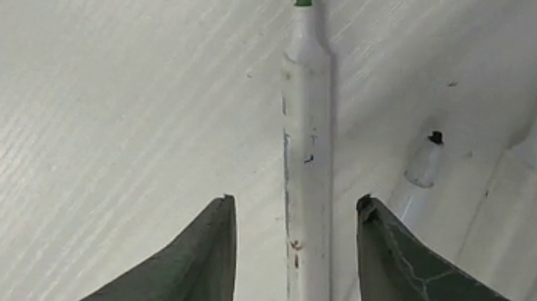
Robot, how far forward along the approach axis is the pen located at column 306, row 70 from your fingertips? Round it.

Approximately 3 cm.

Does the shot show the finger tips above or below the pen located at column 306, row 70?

Below.

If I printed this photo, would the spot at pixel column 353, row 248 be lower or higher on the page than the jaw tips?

Lower.

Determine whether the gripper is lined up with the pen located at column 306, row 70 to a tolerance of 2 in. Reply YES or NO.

YES.

